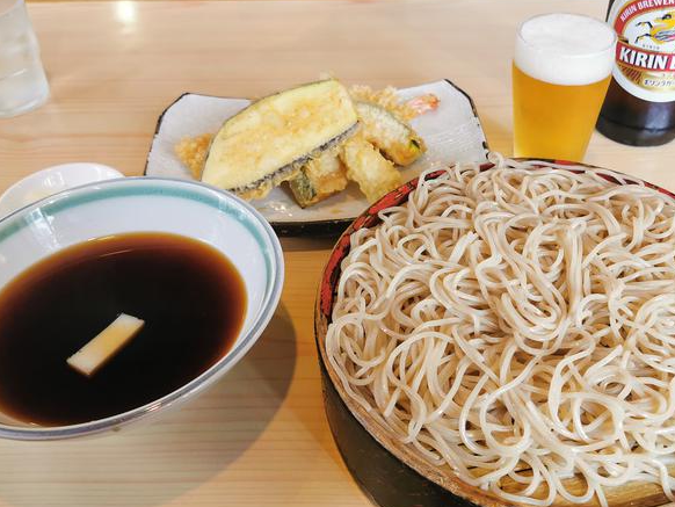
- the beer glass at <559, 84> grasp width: 5.6 centimetres
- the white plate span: 21.7 centimetres
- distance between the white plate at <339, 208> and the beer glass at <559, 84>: 14.9 centimetres
